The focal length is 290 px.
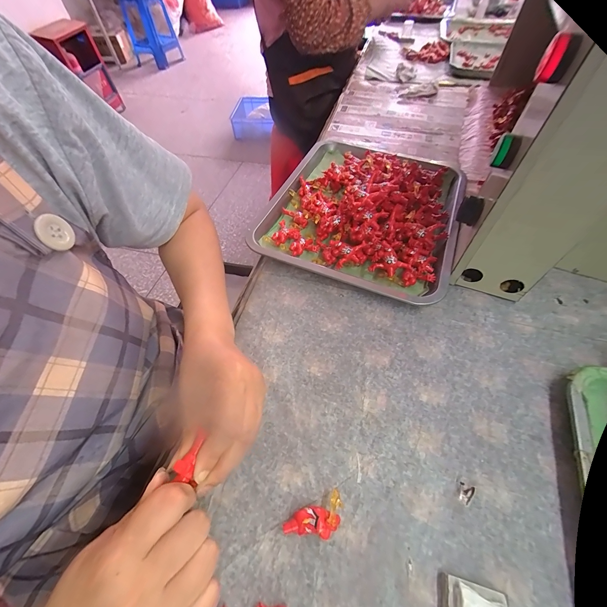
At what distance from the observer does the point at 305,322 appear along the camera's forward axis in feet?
1.077

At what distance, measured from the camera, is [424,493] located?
23.4 centimetres

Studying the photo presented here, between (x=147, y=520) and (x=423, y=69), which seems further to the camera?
(x=423, y=69)

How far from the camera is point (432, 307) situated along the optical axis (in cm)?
33.9

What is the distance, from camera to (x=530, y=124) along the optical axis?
10.91 inches

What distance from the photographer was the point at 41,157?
176 millimetres

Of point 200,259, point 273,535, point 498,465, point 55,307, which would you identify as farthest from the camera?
point 200,259

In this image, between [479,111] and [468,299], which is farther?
[479,111]

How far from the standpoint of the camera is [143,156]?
25.4 cm

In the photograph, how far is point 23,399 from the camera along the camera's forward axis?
18.0 centimetres

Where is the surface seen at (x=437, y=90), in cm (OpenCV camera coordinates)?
(33.0, -52.6, 70.2)

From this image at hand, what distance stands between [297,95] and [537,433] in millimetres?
1062

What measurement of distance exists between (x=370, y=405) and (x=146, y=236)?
0.899ft

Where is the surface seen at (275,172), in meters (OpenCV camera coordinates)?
(-0.132, -0.619, 1.353)

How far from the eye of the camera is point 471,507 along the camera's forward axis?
0.228 m

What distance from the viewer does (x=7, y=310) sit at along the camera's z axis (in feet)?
0.548

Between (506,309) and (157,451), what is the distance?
1.418 feet

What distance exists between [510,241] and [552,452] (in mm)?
200

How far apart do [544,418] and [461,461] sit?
0.094 metres

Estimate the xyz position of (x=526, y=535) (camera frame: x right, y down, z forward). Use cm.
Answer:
(17.1, 17.7, 21.8)

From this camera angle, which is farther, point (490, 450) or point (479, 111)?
point (479, 111)

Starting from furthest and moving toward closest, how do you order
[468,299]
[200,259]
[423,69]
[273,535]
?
[423,69]
[468,299]
[200,259]
[273,535]

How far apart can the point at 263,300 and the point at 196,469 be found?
0.644 ft
